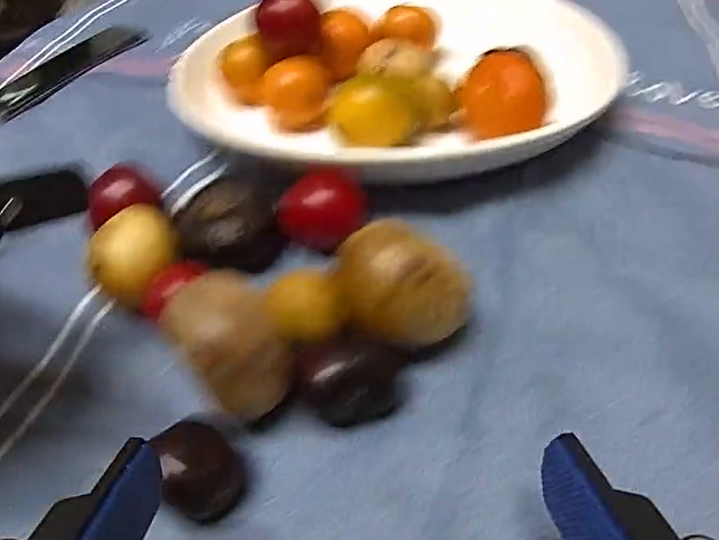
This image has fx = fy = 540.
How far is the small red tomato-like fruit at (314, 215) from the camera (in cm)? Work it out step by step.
True size ≈ 3.3 cm
Opposite edges: (289, 238), (354, 181)
Size in the image = sqrt((354 - 289)^2 + (238 - 181)^2) = 86 px
Distance = focal length * true size / size in the image = 540 * 3.3 / 86 = 20.7 cm
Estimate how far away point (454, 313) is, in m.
0.16
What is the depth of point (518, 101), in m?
0.21
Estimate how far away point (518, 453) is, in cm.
14.6
